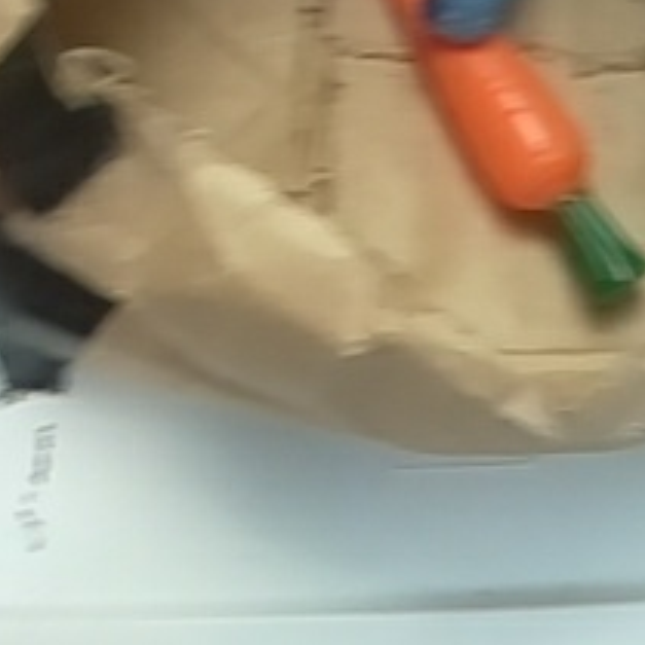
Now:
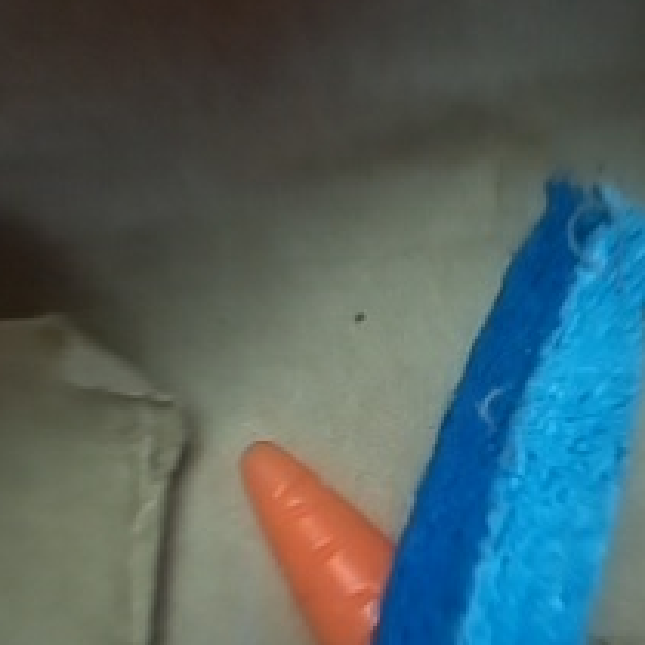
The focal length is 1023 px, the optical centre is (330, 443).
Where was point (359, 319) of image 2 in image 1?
out of view
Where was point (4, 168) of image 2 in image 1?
out of view
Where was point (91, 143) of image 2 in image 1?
out of view
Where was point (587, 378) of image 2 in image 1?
out of view
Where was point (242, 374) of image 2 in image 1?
out of view
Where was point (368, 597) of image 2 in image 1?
out of view
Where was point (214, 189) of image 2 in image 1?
out of view
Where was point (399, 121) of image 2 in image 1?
out of view
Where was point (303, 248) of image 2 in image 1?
out of view
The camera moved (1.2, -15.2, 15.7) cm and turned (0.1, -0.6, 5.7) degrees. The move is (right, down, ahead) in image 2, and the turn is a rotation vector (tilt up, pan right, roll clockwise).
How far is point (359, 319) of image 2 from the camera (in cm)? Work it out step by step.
In image 1: out of view, so can't triangulate
Estimated depth ≈ 14.7 cm
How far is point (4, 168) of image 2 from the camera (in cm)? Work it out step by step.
In image 1: out of view, so can't triangulate
Estimated depth ≈ 14.2 cm
